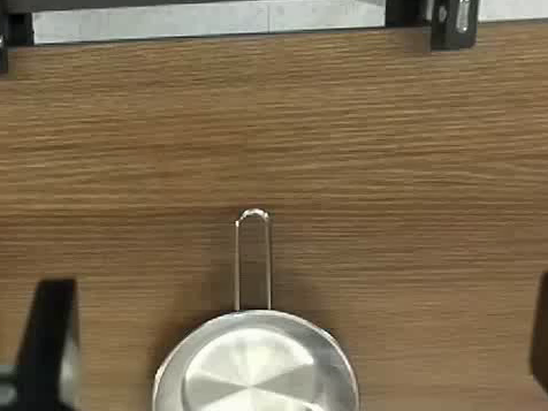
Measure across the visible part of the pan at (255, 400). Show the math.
Physical size ≈ 12.0 cm
Opposite edges: (200, 324), (359, 407)
Apparent size = sqrt((359 - 200)^2 + (407 - 324)^2) = 179 px
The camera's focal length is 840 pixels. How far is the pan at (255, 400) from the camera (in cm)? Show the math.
Depth = focal length * physical size / apparent size = 840 * 12.0 / 179 = 56.3 cm
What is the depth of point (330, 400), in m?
0.57
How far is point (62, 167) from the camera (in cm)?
53.5
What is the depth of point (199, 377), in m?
0.57
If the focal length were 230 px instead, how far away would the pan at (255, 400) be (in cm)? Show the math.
Depth = focal length * physical size / apparent size = 230 * 12.0 / 179 = 15.4 cm
